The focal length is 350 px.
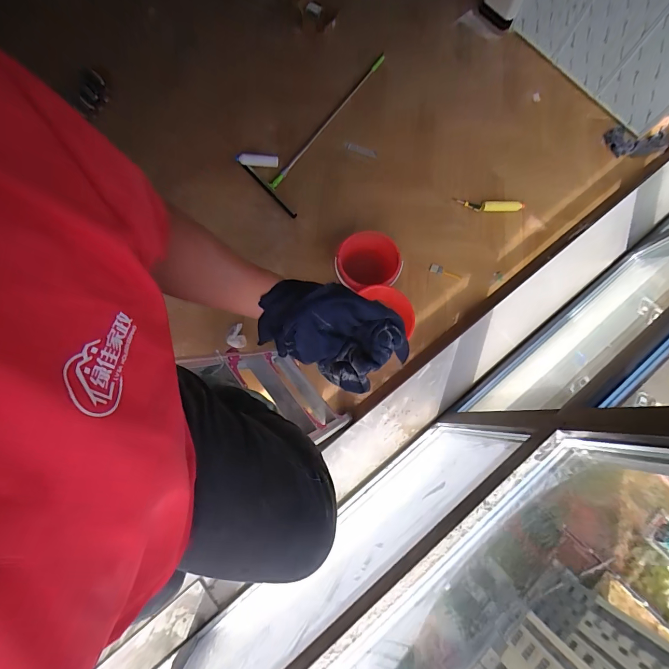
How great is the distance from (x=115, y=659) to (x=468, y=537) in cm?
142.3

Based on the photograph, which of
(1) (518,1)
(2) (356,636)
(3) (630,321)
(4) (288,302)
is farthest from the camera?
(1) (518,1)

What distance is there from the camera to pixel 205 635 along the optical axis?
126.1cm

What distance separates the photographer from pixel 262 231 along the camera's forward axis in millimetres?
1922

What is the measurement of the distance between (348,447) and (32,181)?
1454mm

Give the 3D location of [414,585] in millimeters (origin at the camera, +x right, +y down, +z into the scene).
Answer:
(151, 475, 659)

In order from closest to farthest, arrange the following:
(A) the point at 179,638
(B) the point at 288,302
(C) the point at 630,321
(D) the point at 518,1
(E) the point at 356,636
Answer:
(B) the point at 288,302 → (E) the point at 356,636 → (A) the point at 179,638 → (C) the point at 630,321 → (D) the point at 518,1

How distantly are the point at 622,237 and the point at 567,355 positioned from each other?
627mm

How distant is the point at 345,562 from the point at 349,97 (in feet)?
7.60

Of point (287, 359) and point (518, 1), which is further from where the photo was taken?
point (518, 1)

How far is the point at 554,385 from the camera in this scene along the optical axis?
1.64 meters

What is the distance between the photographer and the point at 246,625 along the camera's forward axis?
4.112 ft

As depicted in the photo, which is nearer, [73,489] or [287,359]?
[73,489]

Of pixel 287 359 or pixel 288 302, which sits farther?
pixel 287 359

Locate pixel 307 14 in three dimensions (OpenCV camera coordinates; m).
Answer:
(-0.151, -1.778, 1.937)

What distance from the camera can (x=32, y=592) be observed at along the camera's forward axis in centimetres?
19.2

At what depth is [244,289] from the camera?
0.42 meters

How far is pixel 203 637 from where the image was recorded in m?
1.25

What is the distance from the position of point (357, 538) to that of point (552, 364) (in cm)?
113.2

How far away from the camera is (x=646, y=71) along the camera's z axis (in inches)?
69.05

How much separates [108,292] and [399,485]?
4.698ft

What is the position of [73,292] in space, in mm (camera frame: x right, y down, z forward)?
(-148, -24, 198)

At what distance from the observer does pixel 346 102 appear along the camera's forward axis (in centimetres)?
202.8
